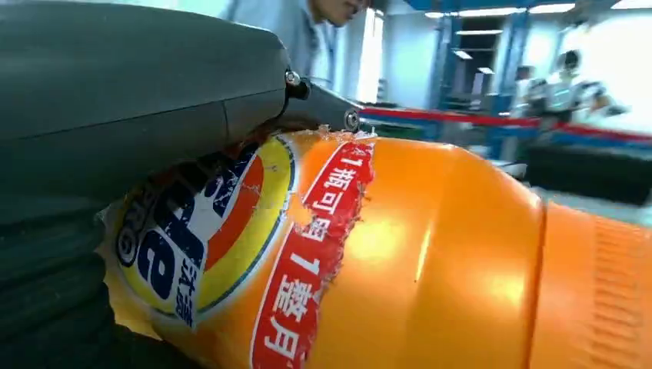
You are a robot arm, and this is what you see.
Which one is more distant from the lens: pixel (613, 211) or pixel (551, 171)?
pixel (551, 171)
what is distance of pixel (543, 157) to the camera
Measure in centimeters. Digits only.
72.5
the depth at pixel (522, 173)? Measure in centimeters. Digits only.
75.0
